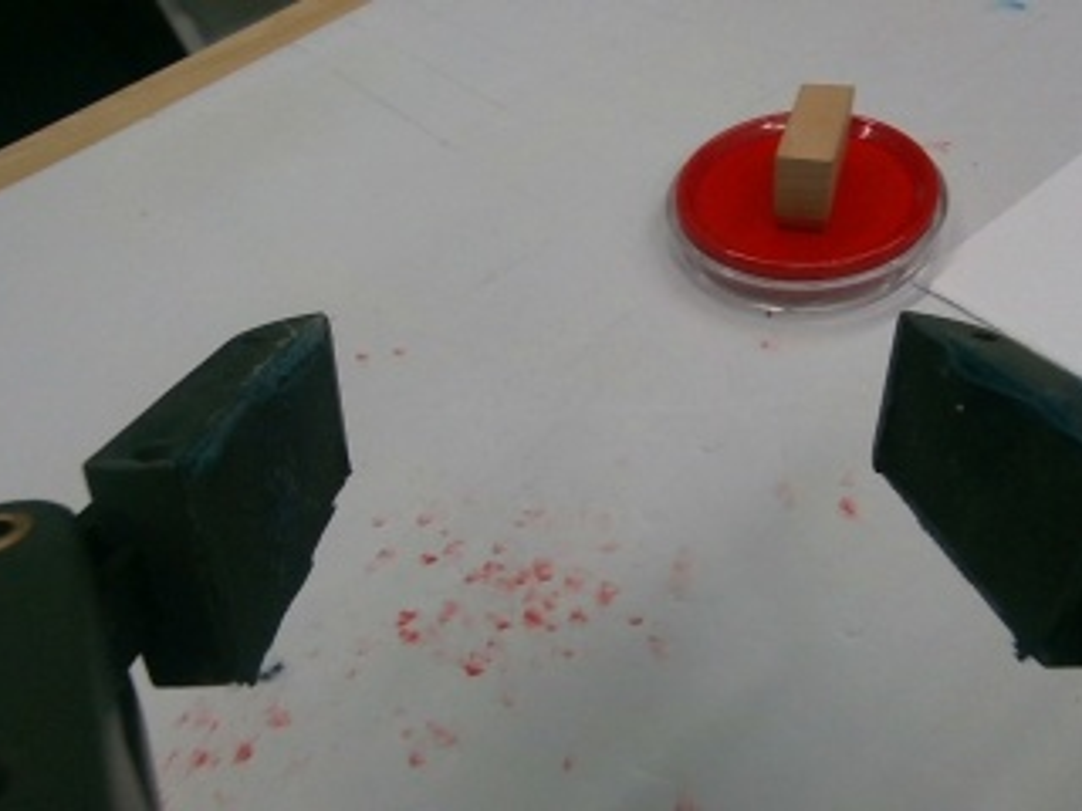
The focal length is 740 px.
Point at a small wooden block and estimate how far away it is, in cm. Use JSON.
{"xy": [816, 130], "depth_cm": 19.6}
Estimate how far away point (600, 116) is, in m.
0.28
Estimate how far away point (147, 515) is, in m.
0.07
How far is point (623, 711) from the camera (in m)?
0.15
